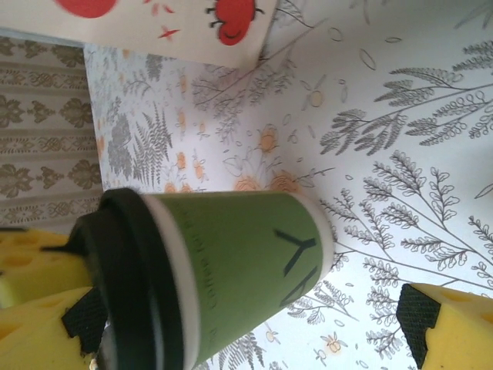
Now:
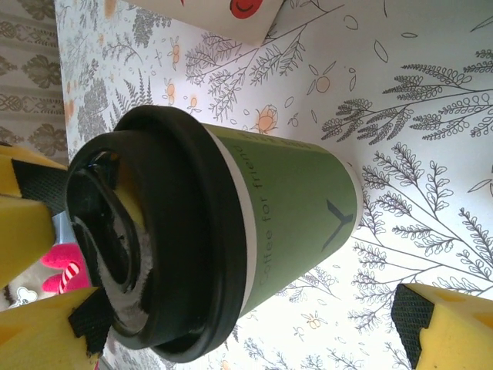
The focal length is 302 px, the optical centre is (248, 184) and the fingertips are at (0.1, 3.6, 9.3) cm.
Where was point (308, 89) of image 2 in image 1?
[303, 104]
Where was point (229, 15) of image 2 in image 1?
[218, 44]
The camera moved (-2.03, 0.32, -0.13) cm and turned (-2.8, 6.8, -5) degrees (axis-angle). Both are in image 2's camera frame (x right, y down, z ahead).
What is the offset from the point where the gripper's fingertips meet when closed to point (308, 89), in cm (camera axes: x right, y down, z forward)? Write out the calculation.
In image 1: (303, 104)
Lens distortion: small
Without the rotation = (303, 104) rotated by (2.8, -6.8, 5) degrees = (274, 93)
Disparity in x = 274 − 308 = -34 px
Pixels from centre = 274 − 248 = 26 px
Depth = (focal length × move right − pixels from centre × move ahead) / disparity = (302 × (-2.03) − 26 × (-0.13)) / (-34) = (-613.06 − (-3.38)) / (-34) = -609.68 / (-34) = 17.9 cm
Right of the camera = (x − centre x) × depth / focal length = (308 − 248) × 17.9 / 302 = 3.6 cm
Down from the camera = (y − centre y) × depth / focal length = (89 − 184) × 17.9 / 302 = -5.6 cm
Offset = (right, down, depth) − fingertips = (3.6, -5.6, 17.9) − (0.1, 3.6, 9.3) = (3.5, -9.2, 8.6) cm
Between the fingers? no
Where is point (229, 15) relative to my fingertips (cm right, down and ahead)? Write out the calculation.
In image 1: (218, 44)
Lens distortion: small
Without the rotation = (218, 44) rotated by (2.8, -6.8, 5) degrees = (194, 19)
Disparity in x = 194 − 229 = -35 px
Pixels from centre = 194 − 248 = -54 px
Depth = (focal length × move right − pixels from centre × move ahead) / disparity = (302 × (-2.03) − (-54) × (-0.13)) / (-35) = (-613.06 − 7.02) / (-35) = -620.08 / (-35) = 17.7 cm
Right of the camera = (x − centre x) × depth / focal length = (229 − 248) × 17.7 / 302 = -1.1 cm
Down from the camera = (y − centre y) × depth / focal length = (15 − 184) × 17.7 / 302 = -9.9 cm
Offset = (right, down, depth) − fingertips = (-1.1, -9.9, 17.7) − (0.1, 3.6, 9.3) = (-1.2, -13.5, 8.4) cm
Between the fingers? no
